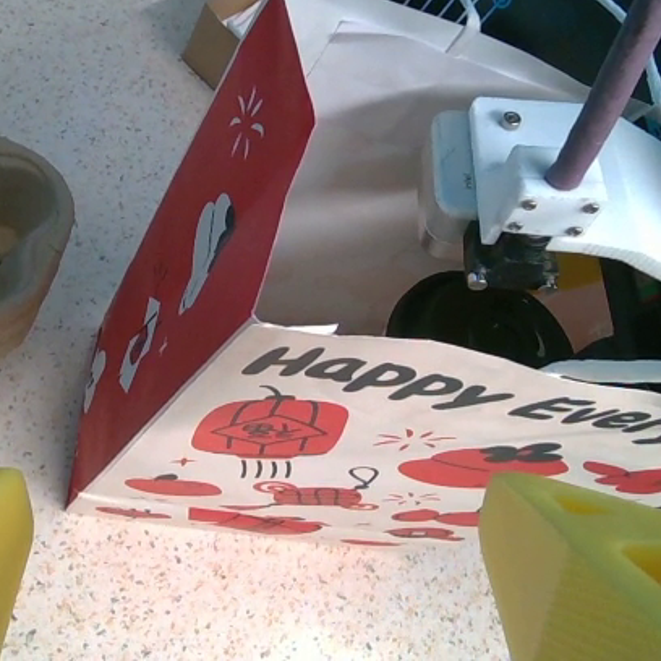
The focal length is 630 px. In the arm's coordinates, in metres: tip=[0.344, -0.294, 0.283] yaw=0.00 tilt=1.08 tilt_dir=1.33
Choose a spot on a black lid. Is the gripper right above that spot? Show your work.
Black lid: at (465, 310)
Spot straight below the gripper: (36, 611)
Offset right in the image ≈ 0.140 m
Offset up in the image ≈ 0.110 m
Image right, in the arm's axes = (cos(yaw), sin(yaw)) = (cos(0.00), sin(0.00)) = (1.000, 0.000)
Image up, in the arm's axes = (-sin(yaw), cos(yaw)) = (0.000, 1.000)
Move = offset right × image right + offset up × image up = 0.140 × (1.000, 0.000) + 0.110 × (0.000, 1.000) = (0.140, 0.110) m
New position = tip + move = (0.344, -0.294) + (0.140, 0.110) = (0.484, -0.184) m
Length of the move = √(0.140² + 0.110²) = 0.178 m
Lined up (within 0.02 m)? 0.178 ≥ 0.02, so no
